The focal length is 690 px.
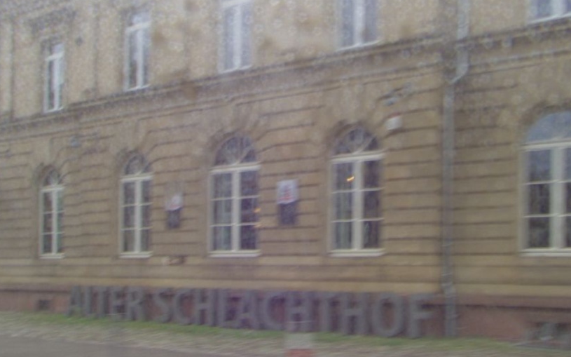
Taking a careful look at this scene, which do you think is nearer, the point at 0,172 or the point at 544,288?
the point at 544,288

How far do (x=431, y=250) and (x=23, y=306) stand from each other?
13683mm

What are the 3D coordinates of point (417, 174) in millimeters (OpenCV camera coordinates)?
(2709, -67, 14264)

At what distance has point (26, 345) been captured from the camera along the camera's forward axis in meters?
12.8

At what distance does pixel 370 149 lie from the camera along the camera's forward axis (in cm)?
1534

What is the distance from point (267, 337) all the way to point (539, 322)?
5.37 meters

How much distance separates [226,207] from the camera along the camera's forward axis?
699 inches

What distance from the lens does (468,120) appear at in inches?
566

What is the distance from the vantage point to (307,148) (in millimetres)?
15749

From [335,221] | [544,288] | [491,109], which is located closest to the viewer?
[544,288]

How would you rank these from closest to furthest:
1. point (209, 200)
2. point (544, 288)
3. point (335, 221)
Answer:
1. point (544, 288)
2. point (335, 221)
3. point (209, 200)

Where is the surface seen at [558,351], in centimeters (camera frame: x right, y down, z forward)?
(496, 301, 1239)

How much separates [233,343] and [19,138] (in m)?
12.5

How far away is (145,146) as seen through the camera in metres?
18.5

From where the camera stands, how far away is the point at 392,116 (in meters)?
14.8

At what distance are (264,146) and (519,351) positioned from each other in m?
7.27

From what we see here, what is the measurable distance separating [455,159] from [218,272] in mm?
6180

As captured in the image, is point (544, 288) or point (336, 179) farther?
point (336, 179)

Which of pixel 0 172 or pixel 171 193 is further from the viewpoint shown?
pixel 0 172

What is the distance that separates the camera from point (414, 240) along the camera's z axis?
14.2 metres

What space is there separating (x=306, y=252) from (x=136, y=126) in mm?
6225

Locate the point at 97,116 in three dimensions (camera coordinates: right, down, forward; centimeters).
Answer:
(-532, -168, 1959)

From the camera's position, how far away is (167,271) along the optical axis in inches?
693
